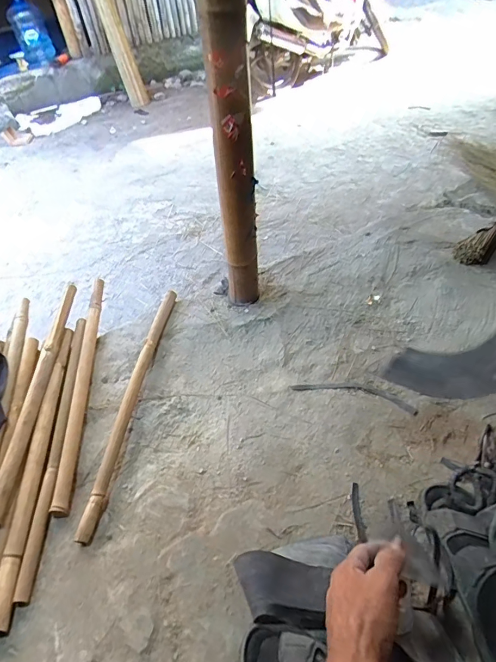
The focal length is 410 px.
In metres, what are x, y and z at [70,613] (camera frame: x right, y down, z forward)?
(-0.291, 0.463, 0.673)

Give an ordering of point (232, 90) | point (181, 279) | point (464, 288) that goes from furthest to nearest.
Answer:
1. point (181, 279)
2. point (464, 288)
3. point (232, 90)

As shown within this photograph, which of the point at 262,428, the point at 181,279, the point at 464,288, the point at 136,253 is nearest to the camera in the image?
the point at 262,428

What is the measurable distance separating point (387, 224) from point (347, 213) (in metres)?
0.77

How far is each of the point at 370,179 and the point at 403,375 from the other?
1.92 metres

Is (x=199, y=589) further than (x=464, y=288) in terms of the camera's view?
No

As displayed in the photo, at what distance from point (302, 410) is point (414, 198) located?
1.68 meters

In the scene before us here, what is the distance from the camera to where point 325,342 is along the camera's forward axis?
3.441 feet

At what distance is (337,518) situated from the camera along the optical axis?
0.72 m

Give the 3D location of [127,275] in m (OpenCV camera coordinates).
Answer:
(-0.549, -0.254, 1.868)

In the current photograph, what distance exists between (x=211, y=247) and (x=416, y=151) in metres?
1.45

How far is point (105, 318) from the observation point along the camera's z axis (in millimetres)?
1653

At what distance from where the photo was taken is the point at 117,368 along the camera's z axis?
3.404ft

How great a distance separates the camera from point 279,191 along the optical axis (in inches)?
94.06

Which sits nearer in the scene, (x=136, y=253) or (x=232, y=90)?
(x=232, y=90)

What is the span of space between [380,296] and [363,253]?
184mm

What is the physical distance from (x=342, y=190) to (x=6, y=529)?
7.053ft

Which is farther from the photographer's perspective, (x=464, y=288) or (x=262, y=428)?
(x=464, y=288)

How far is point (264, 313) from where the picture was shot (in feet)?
3.69

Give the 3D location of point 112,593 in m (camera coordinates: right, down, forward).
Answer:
(-0.226, 0.438, 0.684)

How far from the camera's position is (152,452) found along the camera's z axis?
87.3 cm

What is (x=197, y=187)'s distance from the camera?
8.618 feet

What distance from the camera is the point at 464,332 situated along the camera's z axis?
1.02 m
